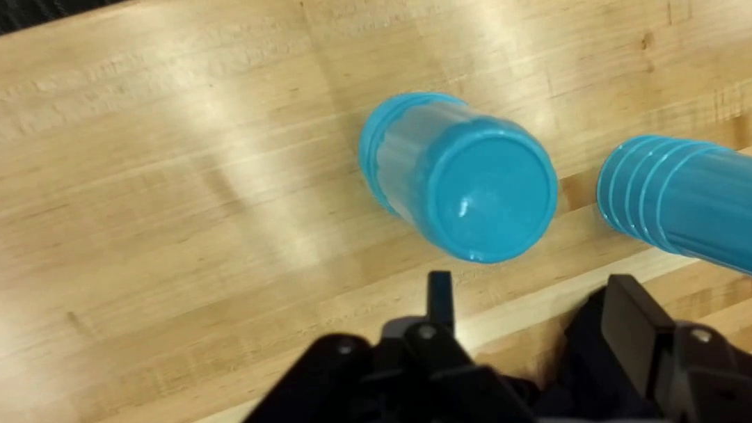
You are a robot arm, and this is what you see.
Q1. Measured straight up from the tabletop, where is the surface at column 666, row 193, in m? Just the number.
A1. 0.073

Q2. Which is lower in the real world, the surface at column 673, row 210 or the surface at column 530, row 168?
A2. surface at column 673, row 210

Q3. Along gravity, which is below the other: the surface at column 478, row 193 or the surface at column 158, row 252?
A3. surface at column 158, row 252

